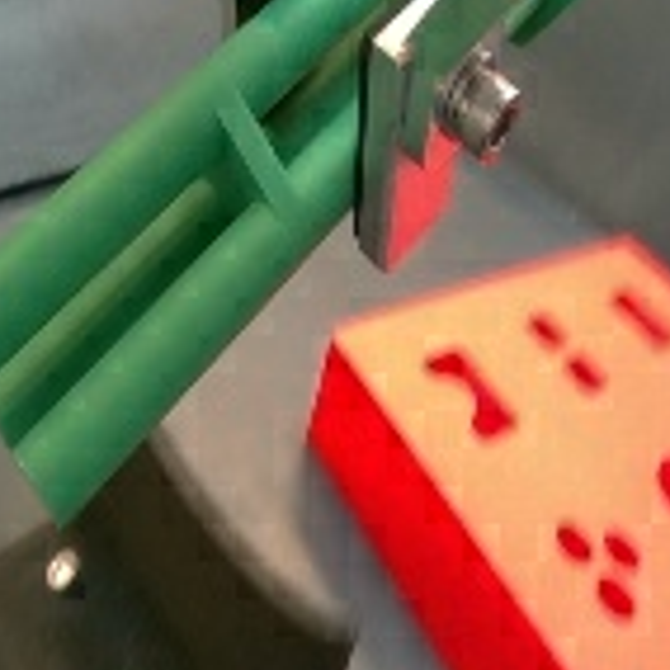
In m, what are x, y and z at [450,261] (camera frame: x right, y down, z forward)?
(0.075, -0.036, 0.487)

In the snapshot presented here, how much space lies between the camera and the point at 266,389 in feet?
1.20

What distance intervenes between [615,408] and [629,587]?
83 mm

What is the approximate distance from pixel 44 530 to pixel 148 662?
57mm

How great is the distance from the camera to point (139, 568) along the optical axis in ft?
0.90

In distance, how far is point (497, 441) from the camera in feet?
1.02

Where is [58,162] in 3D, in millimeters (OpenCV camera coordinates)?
(-162, -76, 420)

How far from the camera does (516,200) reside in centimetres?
56.7

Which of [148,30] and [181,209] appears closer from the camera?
[181,209]

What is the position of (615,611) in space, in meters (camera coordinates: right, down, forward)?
(0.102, 0.076, 0.277)

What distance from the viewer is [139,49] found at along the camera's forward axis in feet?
1.53

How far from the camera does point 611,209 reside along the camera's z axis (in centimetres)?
55.8

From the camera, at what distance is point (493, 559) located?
27.0cm

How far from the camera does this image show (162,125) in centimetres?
11.4

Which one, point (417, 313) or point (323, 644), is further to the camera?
point (417, 313)

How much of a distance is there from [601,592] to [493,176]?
0.35 meters

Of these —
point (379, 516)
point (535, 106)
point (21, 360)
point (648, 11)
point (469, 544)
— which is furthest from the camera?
point (535, 106)

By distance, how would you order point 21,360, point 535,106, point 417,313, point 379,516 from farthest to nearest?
point 535,106 > point 417,313 > point 379,516 > point 21,360

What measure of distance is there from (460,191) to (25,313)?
471mm

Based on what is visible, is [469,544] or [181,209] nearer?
[181,209]

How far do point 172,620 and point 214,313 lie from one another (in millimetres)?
174

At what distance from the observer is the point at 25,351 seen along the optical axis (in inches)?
4.53

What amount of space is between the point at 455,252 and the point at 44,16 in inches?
11.11
